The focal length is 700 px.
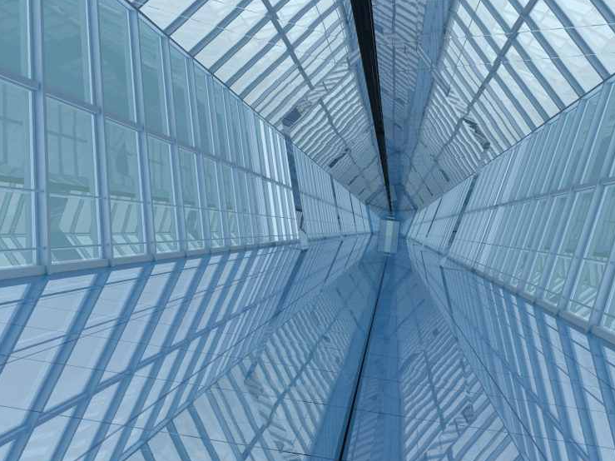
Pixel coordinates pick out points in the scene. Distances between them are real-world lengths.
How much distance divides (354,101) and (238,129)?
22.1 m

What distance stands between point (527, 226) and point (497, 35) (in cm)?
918

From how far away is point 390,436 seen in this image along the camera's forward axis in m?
4.12

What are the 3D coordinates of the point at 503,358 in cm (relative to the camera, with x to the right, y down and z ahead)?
(183, 113, 717)

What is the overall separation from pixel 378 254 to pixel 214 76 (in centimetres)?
1284

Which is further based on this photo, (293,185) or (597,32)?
(293,185)

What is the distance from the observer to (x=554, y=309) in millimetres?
12754

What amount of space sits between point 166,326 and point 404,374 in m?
2.08

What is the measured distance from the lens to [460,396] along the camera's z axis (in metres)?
5.28

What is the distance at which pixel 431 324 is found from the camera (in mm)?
9001

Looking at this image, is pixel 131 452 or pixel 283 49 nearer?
pixel 131 452

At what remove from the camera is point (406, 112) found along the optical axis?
16.6 metres

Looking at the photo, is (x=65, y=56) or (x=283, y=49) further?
(x=65, y=56)

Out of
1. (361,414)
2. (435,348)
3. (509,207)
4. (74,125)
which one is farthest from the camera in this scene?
(74,125)

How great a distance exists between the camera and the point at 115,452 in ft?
11.1

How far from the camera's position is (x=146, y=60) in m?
33.5

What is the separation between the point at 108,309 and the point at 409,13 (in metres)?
4.76

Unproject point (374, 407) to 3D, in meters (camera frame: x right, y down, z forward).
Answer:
(0.40, 0.99, 4.69)

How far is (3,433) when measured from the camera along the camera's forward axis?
3.45m

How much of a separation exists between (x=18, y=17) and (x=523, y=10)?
35.5m

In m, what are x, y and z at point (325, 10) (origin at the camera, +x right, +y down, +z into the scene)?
(0.22, -2.77, 8.86)

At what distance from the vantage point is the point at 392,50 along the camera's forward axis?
10472 mm

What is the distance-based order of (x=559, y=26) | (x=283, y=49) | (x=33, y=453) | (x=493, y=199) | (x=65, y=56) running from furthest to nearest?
(x=65, y=56), (x=493, y=199), (x=283, y=49), (x=559, y=26), (x=33, y=453)
